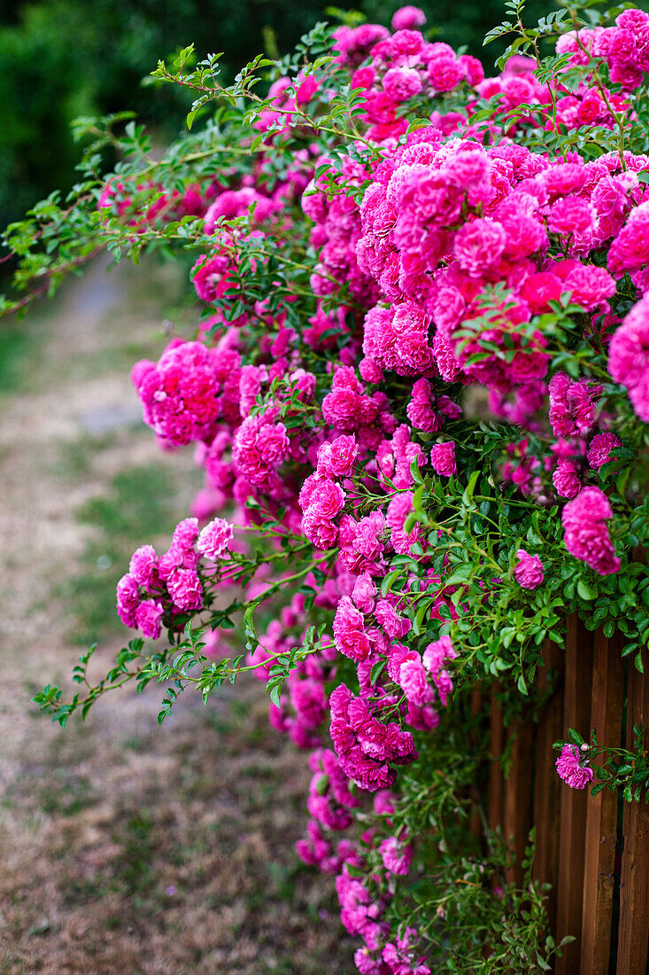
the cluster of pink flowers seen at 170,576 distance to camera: 1.32 m.
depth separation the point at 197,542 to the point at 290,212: 0.27 m.
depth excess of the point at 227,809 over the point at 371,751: 0.70 m.
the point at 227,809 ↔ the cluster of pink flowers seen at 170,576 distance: 0.73 m.
